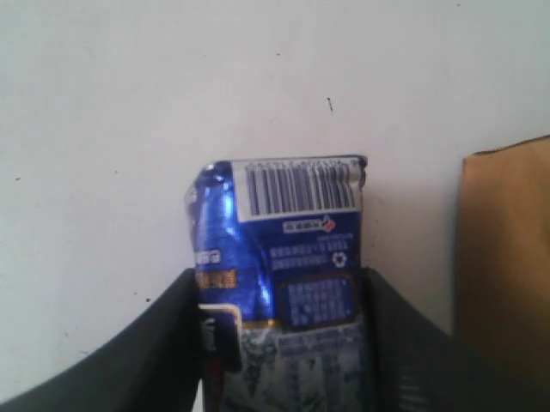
**Need depth of the surface at (215, 383) from the camera. In inches, please.**
~2.6 inches

**Find the depth of the small white-blue carton at (292, 223). In inches, please.**
~3.5 inches

**How do the surface at (153, 117) and the surface at (490, 40) compare, which is closer to the camera?**
the surface at (153, 117)

**Of the surface at (293, 107) and the surface at (297, 292), which sits deeper in the scene?**
the surface at (293, 107)

**Check which of the surface at (210, 107) and the surface at (280, 366) is farther from the camera.**
the surface at (210, 107)

**Could you work out the distance between the small white-blue carton at (292, 223) and the surface at (210, 107) in inches?**
~3.2 inches

